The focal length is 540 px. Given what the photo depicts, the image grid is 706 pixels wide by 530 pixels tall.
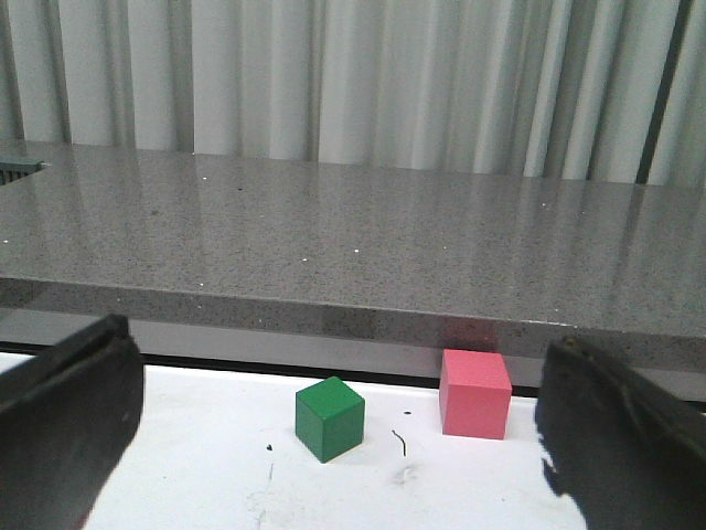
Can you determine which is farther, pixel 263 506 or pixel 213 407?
pixel 213 407

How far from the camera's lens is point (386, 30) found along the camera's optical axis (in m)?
1.09

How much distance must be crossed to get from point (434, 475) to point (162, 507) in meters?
0.23

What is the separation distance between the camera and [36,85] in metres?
1.20

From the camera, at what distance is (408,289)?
62.2 cm

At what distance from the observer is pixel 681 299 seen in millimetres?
632

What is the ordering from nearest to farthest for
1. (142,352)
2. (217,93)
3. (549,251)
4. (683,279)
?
1. (142,352)
2. (683,279)
3. (549,251)
4. (217,93)

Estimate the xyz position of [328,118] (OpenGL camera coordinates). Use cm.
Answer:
(-5.4, 25.8, -114.7)

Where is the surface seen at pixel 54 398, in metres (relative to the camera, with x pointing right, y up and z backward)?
(-0.040, -0.021, -0.073)

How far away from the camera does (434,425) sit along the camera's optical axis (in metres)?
0.55

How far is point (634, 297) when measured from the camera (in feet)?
2.06

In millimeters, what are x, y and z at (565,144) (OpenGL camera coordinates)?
(446, 203, -1147)

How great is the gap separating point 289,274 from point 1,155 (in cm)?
78.5

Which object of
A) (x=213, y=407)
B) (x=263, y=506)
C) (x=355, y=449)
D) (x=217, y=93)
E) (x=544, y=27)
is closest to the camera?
(x=263, y=506)

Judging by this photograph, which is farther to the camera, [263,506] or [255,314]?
[255,314]

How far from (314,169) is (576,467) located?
3.436 ft

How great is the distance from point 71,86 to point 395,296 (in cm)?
96.1

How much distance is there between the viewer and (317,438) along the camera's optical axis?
1.620 ft

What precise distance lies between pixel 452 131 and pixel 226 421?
81.3 cm

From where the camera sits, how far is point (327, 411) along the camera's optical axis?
1.599ft

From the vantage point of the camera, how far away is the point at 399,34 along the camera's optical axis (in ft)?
3.56

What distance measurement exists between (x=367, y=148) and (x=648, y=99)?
1.846ft

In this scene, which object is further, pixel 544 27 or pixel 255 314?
pixel 544 27
